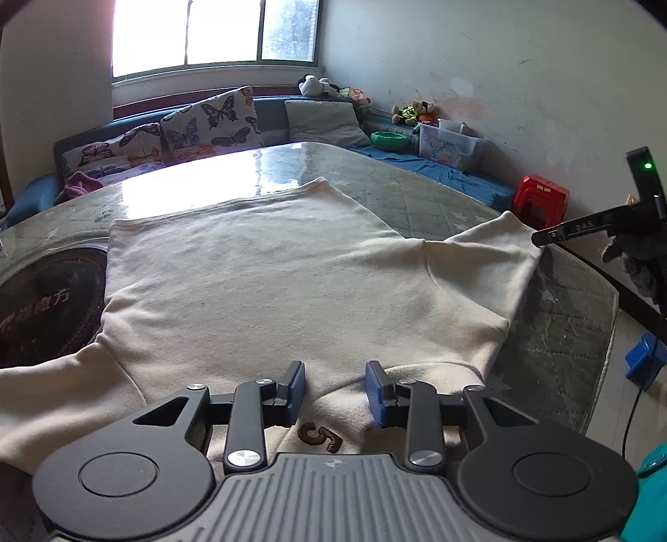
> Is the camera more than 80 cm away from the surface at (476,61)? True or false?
true
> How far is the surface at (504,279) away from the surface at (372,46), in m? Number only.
2.745
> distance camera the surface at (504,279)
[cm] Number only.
26.6
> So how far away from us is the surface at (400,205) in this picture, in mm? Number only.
399
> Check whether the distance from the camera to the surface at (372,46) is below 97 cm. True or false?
false
